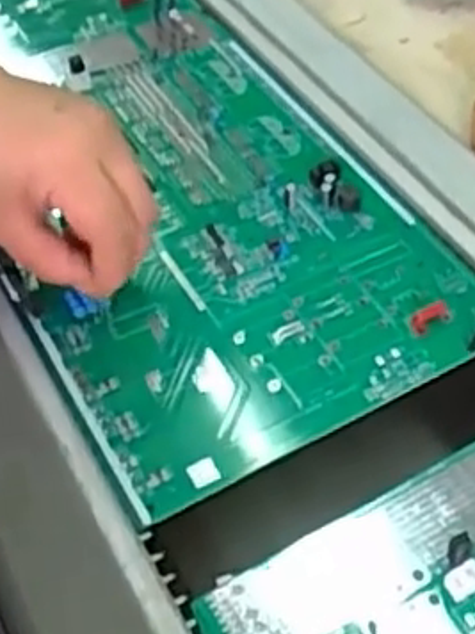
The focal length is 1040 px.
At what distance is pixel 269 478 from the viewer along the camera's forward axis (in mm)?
417

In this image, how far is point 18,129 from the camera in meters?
0.432

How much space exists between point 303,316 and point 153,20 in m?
0.272

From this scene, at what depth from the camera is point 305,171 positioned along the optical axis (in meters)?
0.530

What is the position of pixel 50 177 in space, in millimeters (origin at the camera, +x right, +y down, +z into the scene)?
(-75, -57, 424)

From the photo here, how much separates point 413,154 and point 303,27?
0.497ft

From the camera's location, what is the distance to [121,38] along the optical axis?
633mm

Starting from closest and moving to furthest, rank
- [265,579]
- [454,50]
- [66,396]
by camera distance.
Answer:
[265,579] < [66,396] < [454,50]

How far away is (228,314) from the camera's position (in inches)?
18.49

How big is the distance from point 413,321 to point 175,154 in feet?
0.564

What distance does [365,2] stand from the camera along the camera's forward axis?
662 mm

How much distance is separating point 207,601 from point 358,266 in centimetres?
17.5

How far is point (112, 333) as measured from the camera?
0.470m

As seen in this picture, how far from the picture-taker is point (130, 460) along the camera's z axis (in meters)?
0.423

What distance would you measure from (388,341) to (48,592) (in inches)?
6.72

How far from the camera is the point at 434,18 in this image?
2.088 feet

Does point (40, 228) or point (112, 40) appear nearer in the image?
point (40, 228)

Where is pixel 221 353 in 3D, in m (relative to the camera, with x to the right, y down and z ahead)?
(-0.006, 0.015, 0.453)

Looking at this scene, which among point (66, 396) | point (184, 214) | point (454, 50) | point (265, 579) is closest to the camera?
point (265, 579)

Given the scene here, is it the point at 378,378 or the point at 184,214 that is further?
the point at 184,214

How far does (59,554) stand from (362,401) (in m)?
0.133

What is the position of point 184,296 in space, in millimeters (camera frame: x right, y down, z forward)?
(-24, -10, 481)
